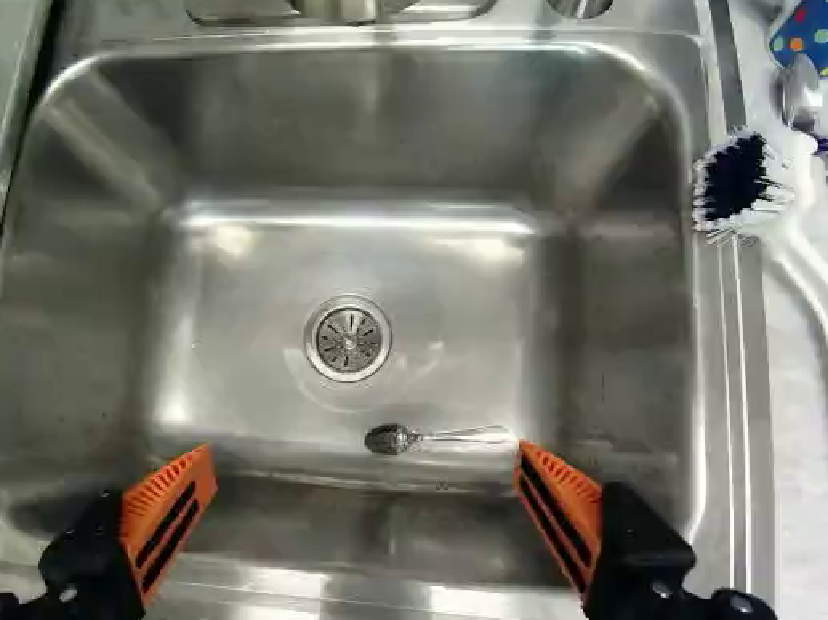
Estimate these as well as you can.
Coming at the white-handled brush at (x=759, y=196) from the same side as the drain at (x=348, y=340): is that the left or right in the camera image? Left.
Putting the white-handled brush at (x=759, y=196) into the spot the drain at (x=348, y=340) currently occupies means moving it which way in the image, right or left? Left.
